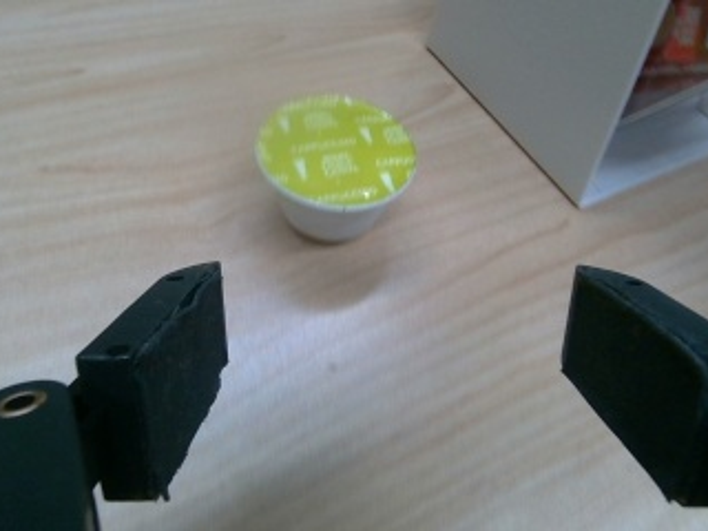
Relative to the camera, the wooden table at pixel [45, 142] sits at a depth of 7.4 inches.
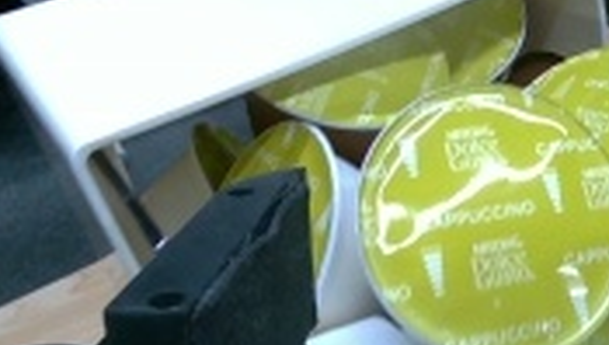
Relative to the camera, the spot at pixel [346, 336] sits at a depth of 5.6 inches.
